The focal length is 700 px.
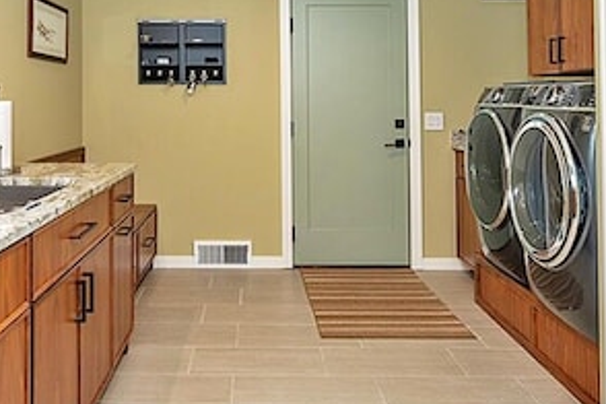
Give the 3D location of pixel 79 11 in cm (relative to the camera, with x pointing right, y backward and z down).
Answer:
(-155, -477, -133)

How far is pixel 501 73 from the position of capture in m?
4.96

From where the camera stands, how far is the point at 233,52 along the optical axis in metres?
4.92

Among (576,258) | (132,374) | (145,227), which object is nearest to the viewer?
(576,258)

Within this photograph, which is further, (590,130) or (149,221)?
(149,221)

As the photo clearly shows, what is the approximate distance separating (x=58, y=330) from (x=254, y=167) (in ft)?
10.0

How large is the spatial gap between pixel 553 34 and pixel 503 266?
1.31 m

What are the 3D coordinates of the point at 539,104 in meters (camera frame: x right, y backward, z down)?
(1.00, -2.90, -0.42)

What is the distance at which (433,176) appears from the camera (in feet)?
16.5

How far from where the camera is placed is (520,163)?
9.99ft

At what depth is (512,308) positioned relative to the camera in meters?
3.60

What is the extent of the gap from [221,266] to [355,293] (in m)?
1.12

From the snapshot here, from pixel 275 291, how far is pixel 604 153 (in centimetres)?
262

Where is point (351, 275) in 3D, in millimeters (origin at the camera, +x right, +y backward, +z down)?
(342, -4921, 498)

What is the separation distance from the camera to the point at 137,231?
400 centimetres

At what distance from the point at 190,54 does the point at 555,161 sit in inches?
118

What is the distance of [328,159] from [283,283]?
0.97m

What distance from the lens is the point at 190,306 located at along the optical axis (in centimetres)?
412

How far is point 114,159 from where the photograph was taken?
16.3 ft

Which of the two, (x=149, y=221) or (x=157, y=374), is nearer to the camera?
(x=157, y=374)

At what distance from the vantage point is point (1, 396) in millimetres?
1614

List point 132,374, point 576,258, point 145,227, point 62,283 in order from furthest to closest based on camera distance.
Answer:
point 145,227
point 132,374
point 576,258
point 62,283
